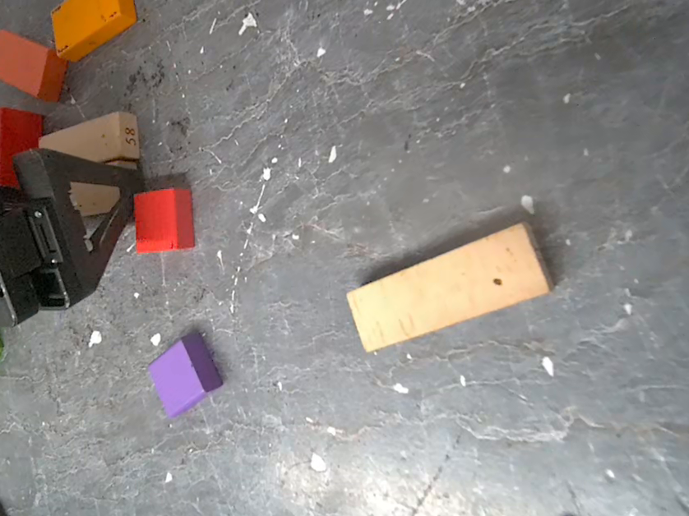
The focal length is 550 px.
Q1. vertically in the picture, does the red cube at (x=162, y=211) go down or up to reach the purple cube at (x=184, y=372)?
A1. down

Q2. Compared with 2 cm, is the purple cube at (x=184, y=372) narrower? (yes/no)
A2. no

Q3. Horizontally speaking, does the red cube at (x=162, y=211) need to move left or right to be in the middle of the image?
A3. right

